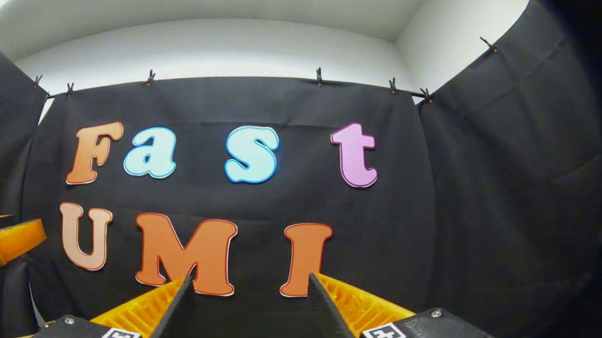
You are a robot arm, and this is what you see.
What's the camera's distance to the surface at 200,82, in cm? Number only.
80
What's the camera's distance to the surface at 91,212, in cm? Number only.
60
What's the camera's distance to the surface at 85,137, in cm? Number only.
67
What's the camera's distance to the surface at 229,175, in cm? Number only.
73
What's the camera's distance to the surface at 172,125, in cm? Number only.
74
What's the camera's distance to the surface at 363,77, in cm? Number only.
168
